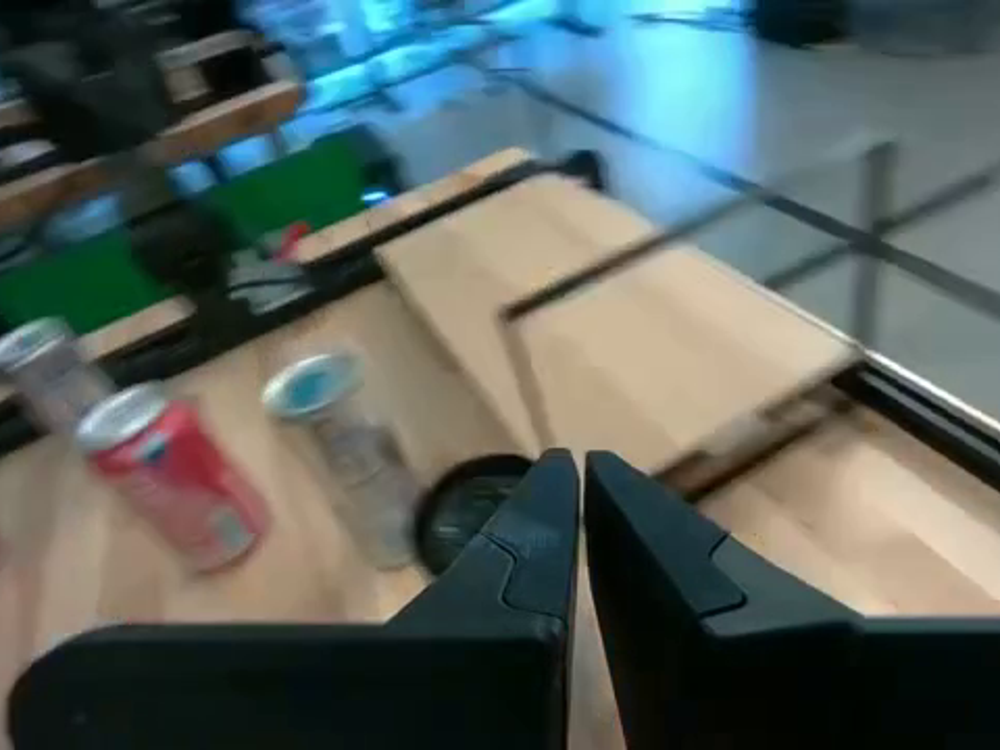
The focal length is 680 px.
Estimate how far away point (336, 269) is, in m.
0.719
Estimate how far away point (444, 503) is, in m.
0.236
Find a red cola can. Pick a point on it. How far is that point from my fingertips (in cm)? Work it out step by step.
Where the fingertips would meet: pixel (592, 485), depth ≈ 10.9 cm
Red cola can: pixel (148, 446), depth ≈ 38.3 cm
Ahead = object depth - fingertip depth = 38.3 - 10.9 = 27.4 cm
Right of the fingertips ≈ -22.5 cm
Down from the fingertips ≈ 2.6 cm
Distance = √(ahead² + right² + down²) = √(27.4² + (-22.5)² + 2.6²) = 35.5 cm
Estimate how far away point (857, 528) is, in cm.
35.8
